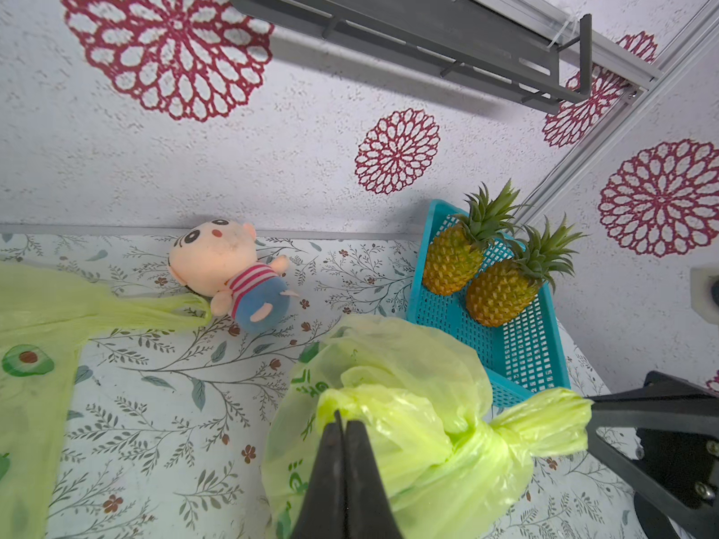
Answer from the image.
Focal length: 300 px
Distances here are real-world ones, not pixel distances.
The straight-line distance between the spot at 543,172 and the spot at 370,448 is 85.6 cm.
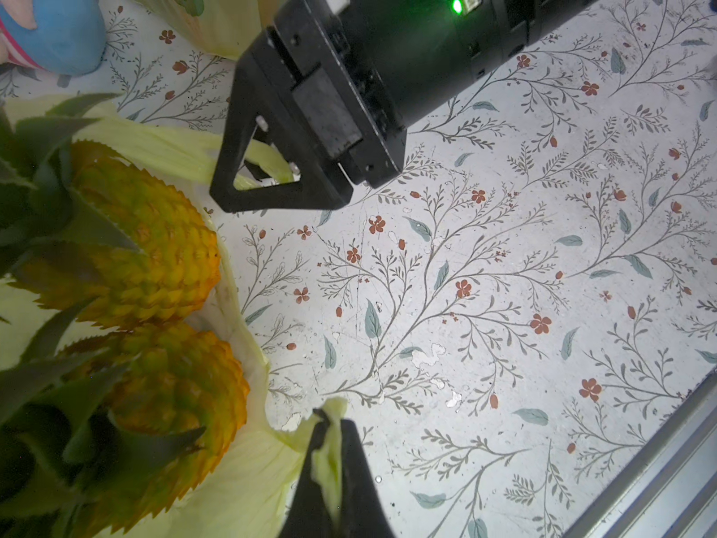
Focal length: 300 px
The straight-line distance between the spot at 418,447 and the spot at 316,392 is 9.4 cm.
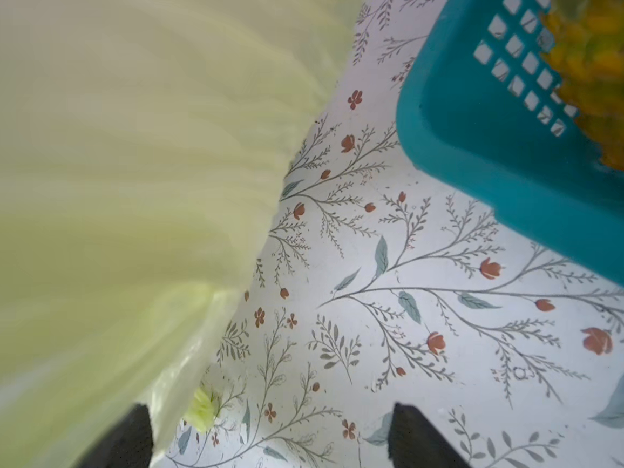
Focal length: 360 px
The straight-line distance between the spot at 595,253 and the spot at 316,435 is 23.7 cm.
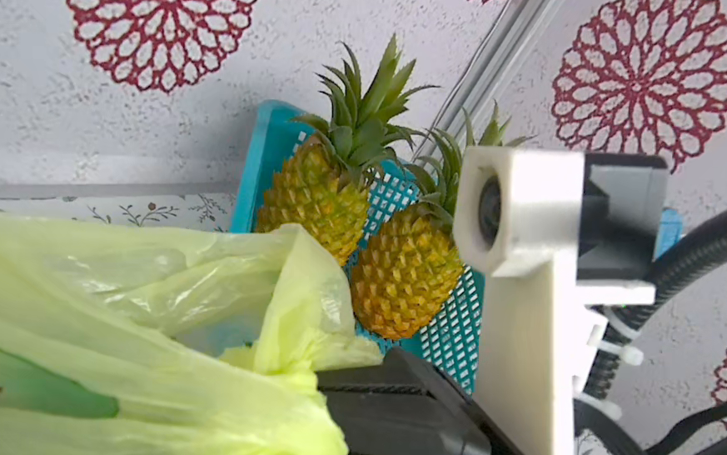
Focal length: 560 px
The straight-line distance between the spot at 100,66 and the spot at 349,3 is 25.8 cm.
